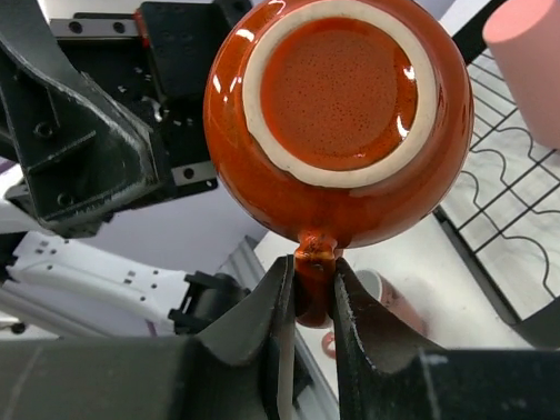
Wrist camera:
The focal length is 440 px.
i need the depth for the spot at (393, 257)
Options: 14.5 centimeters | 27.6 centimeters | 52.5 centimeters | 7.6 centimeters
52.5 centimeters
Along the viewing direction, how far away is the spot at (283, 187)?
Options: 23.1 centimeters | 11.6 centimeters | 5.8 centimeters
11.6 centimeters
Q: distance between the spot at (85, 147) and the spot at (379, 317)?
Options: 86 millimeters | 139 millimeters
139 millimeters
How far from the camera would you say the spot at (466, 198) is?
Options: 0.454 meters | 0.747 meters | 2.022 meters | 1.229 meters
0.454 meters
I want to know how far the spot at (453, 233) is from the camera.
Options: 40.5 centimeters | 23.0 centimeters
40.5 centimeters
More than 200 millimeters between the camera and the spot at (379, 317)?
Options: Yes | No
No
